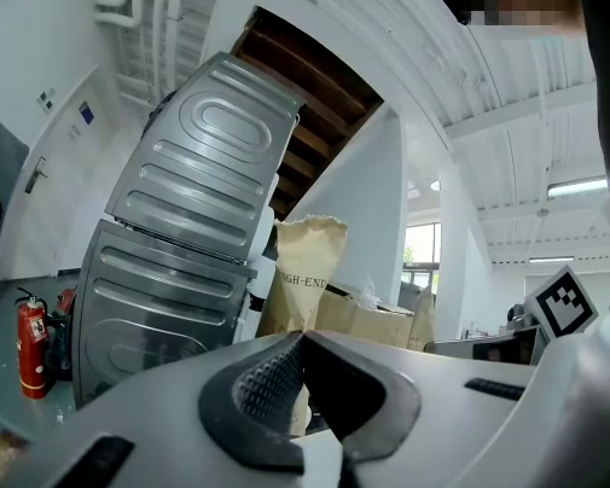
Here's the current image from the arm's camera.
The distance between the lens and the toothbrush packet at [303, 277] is 4 inches.
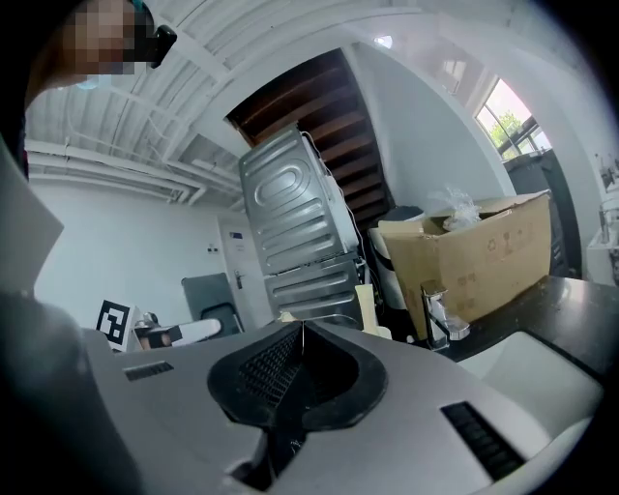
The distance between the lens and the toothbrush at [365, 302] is 14 inches.
